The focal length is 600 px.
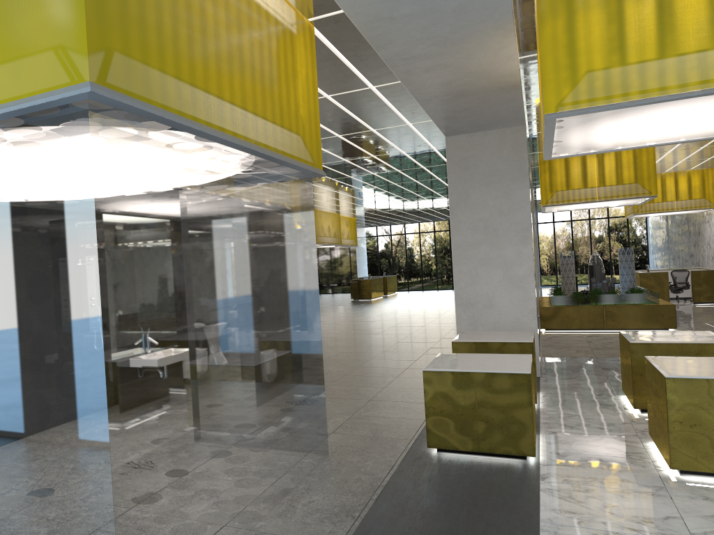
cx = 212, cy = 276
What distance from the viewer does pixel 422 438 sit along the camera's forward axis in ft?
28.7

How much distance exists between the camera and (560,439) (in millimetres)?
8312

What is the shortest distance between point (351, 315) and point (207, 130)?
26204 mm

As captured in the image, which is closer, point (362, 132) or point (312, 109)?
point (312, 109)

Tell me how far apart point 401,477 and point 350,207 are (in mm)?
28592

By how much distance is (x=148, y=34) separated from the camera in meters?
4.63

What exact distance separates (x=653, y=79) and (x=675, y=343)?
4863 millimetres

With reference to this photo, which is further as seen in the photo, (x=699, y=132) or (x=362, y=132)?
(x=362, y=132)

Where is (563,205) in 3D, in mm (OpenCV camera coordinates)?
(11265, -2295, 19105)

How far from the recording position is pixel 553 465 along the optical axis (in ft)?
24.0

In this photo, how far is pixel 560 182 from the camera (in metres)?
19.1

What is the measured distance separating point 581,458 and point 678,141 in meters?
4.97

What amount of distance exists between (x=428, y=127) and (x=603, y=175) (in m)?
7.89

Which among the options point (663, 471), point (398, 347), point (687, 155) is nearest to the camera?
point (663, 471)

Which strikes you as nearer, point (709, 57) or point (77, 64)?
point (77, 64)

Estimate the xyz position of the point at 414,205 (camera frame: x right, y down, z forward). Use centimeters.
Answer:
(1206, -422, 3546)

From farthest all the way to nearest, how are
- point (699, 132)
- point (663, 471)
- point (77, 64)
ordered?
point (699, 132)
point (663, 471)
point (77, 64)

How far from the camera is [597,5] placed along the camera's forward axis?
6396mm

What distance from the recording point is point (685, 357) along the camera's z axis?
7747 mm

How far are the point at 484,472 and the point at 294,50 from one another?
5.70 metres

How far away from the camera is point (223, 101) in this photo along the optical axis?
5.69 metres

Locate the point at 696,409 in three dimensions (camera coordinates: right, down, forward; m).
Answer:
(5.35, 1.48, 6.58)

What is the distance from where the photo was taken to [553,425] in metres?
9.03
